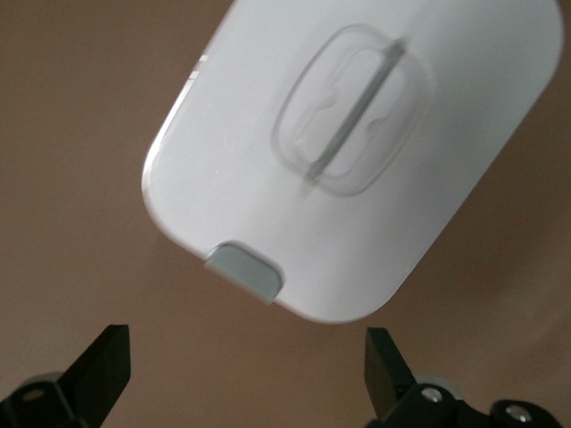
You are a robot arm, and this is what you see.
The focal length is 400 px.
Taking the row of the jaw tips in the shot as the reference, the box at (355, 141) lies above it.
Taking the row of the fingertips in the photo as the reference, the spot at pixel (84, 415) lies below it.
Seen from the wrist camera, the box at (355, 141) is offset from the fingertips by 8 cm to the right.
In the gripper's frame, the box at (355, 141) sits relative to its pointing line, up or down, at 8 cm up.
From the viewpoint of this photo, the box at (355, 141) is 32 cm away.
